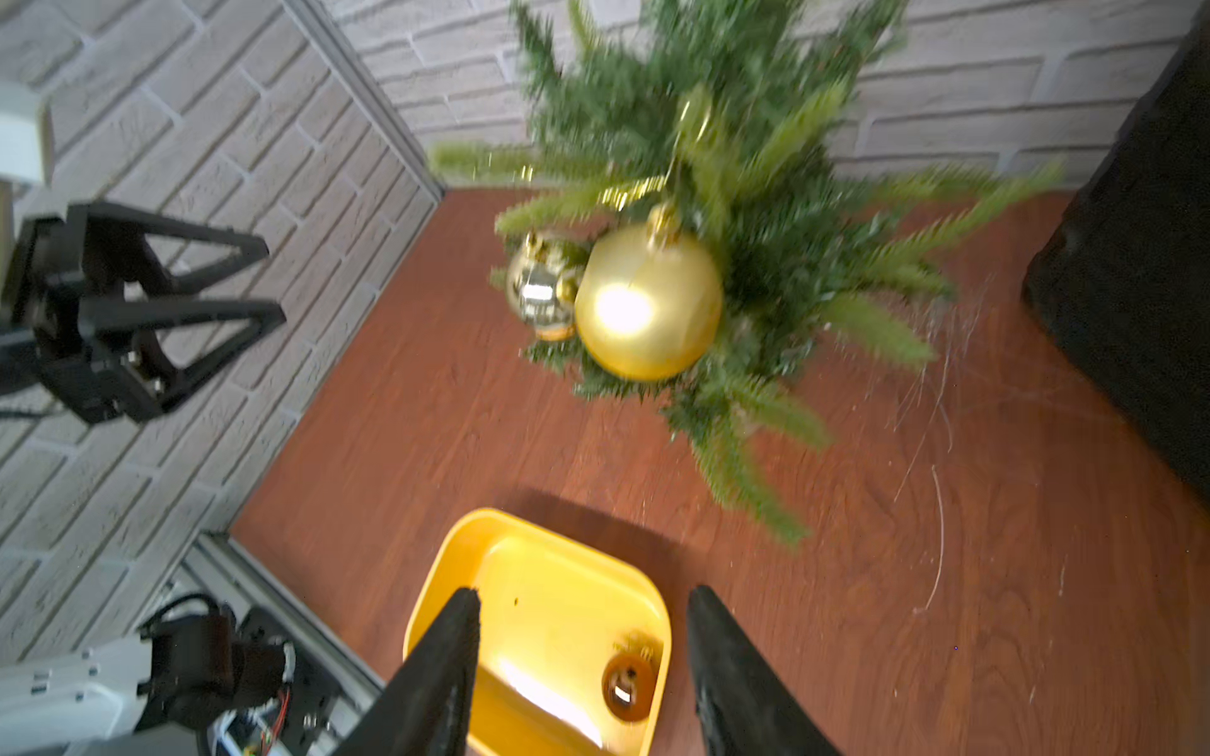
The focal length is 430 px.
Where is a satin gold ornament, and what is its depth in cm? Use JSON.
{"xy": [649, 300], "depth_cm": 16.2}
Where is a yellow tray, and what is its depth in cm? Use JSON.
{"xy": [573, 607], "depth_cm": 42.8}
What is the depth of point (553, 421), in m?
0.53
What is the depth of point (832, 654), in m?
0.34
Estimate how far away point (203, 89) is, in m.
0.56
